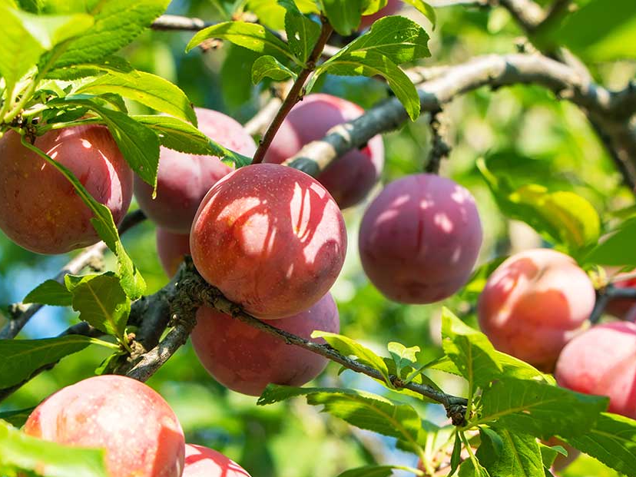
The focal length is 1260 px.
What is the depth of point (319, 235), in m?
0.400
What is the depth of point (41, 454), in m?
0.289
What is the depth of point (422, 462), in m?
0.491
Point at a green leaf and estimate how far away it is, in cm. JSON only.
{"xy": [103, 229], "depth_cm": 39.3}
